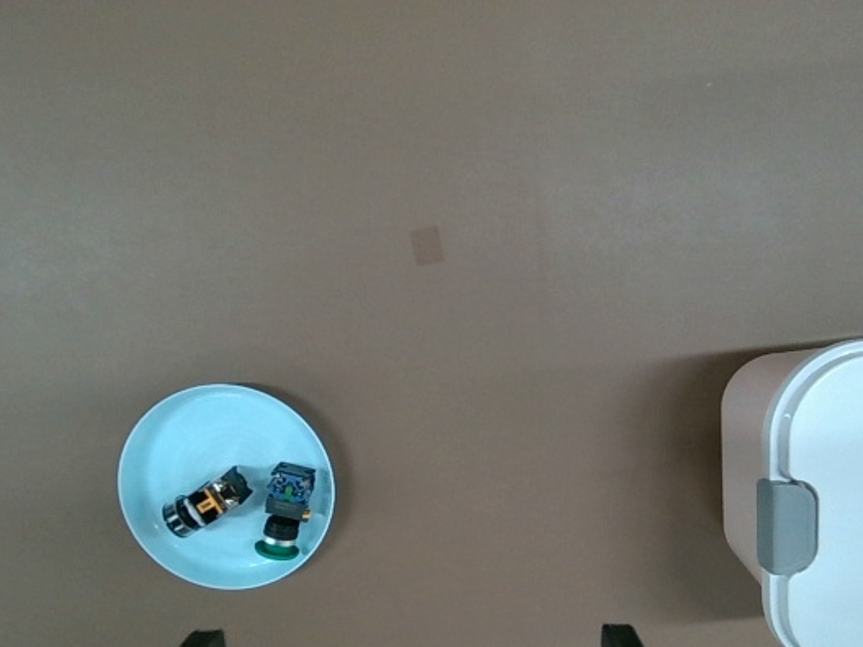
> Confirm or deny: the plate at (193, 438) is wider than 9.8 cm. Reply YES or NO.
YES
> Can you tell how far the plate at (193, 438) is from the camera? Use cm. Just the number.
54.9
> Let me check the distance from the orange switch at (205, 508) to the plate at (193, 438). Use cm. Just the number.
6.5
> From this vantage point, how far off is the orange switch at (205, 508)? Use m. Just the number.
0.525
